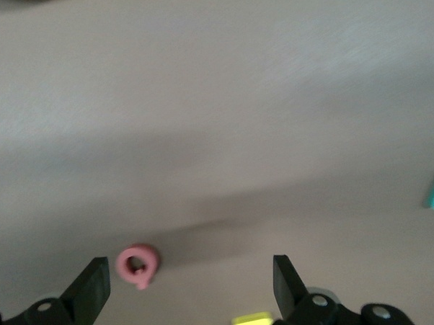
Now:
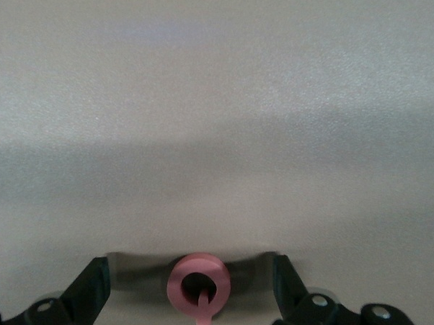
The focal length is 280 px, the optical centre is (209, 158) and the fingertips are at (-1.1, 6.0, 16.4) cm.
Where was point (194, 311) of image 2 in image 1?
[134, 279]
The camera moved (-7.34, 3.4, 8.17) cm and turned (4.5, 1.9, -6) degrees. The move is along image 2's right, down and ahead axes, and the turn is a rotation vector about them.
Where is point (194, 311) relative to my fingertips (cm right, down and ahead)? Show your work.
Same point in image 1: (134, 279)
Lens distortion: small
With the camera's turn undone = (134, 279) rotated by (-4.5, -1.9, 6) degrees = (107, 298)
Parallax in x = 107 − 194 = -87 px
Pixels from centre = 107 − 209 = -102 px
Depth = (focal length × move right − pixels from centre × move ahead) / parallax = (280 × (-7.34) − (-102) × 8.17) / (-87) = (-2055.2 − (-833.34)) / (-87) = -1221.86 / (-87) = 14.0 cm
Right of the camera = (x − centre x) × depth / focal length = (194 − 209) × 14.0 / 280 = -0.8 cm
Down from the camera = (y − centre y) × depth / focal length = (311 − 158) × 14.0 / 280 = 7.7 cm
Offset = (right, down, depth) − fingertips = (-0.8, 7.7, 14.0) − (-1.1, 6.0, 16.4) = (0.3, 1.7, -2.4) cm
Would closing now pinch that exact spot? maybe
